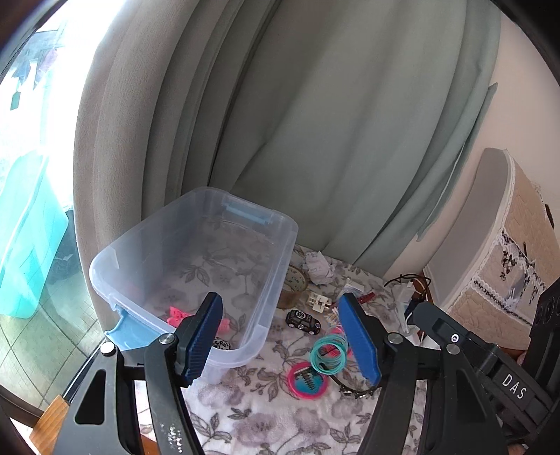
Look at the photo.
The spot at (x=330, y=219) lies at roughly 22.2 inches from the camera.
The photo places the spot at (x=355, y=406) at a depth of 10.8 inches.
The photo places the spot at (x=385, y=314) at a depth of 19.9 inches.
When the spot at (x=249, y=110) and the spot at (x=270, y=411) are compared by camera distance, the farther is the spot at (x=249, y=110).
The spot at (x=124, y=132) sits 6.4 inches from the camera.
